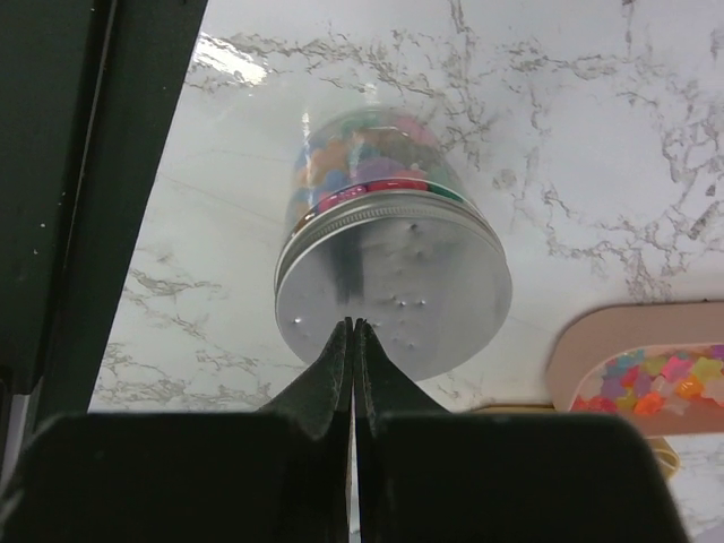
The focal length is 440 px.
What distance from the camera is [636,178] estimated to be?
0.817ft

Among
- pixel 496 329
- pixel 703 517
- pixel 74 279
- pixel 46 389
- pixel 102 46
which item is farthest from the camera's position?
pixel 703 517

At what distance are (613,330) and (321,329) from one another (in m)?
0.22

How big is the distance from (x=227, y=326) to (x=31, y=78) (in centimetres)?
16.7

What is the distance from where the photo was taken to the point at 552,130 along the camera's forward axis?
229 millimetres

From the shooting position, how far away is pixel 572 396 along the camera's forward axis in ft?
0.96

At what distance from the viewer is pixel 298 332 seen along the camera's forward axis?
15.9 cm

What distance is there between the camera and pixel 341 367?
101mm

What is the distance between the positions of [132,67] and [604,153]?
0.792ft

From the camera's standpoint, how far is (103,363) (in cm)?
30.4

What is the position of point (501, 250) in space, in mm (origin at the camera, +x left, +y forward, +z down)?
(-47, 147, -7)

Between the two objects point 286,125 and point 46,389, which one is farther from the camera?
point 46,389

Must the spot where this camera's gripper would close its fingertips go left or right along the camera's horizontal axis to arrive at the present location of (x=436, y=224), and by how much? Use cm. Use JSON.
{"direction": "right", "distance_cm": 2.5}

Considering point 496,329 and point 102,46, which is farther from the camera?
point 102,46

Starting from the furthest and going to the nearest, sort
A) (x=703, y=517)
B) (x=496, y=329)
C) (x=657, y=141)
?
(x=703, y=517) → (x=657, y=141) → (x=496, y=329)

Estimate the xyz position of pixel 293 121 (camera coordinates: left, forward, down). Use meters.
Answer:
(0.033, 0.217, -0.074)

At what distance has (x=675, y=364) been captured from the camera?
0.33 m

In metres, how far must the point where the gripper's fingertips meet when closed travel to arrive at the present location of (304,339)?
0.02

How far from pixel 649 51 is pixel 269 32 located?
0.589 ft

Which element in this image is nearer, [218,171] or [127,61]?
[127,61]

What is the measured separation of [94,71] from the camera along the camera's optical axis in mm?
200

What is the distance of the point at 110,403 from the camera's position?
0.33 metres

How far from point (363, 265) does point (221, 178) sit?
125 mm

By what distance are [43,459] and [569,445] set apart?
38 mm

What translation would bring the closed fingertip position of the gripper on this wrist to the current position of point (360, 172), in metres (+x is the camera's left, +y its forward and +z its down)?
(-0.002, 0.012, -0.057)

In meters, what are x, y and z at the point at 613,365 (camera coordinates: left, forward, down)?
(-0.186, 0.322, 0.069)

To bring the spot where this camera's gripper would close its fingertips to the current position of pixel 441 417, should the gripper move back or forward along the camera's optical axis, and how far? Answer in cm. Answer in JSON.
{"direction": "back", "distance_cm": 11.5}
